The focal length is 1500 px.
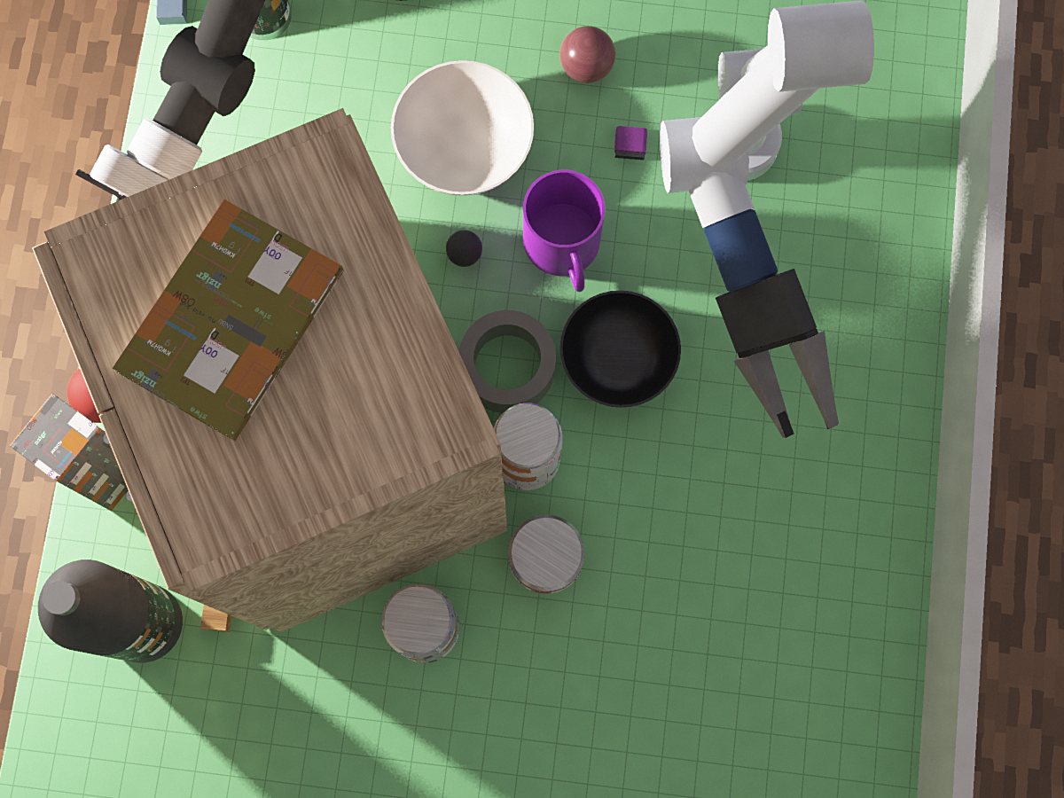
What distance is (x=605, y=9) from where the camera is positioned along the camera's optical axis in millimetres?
1839

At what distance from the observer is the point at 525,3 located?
1840 millimetres

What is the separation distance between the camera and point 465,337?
169.7cm

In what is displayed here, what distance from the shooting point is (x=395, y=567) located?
1588mm

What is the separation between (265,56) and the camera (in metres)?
1.823

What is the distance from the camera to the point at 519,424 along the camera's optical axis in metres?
1.584

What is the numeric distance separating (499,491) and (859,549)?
495 millimetres

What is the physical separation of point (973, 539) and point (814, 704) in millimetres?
260

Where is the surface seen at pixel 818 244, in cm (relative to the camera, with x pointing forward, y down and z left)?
(177.4, -18.3, -33.9)

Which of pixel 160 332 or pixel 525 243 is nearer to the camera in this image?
pixel 160 332

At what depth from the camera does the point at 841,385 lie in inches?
68.36

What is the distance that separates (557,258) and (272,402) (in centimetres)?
54.2

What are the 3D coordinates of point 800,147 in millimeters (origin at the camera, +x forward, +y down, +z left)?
(1801, -301, -322)

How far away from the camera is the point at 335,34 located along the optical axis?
1830mm

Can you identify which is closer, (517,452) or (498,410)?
(517,452)

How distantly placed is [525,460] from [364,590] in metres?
0.238
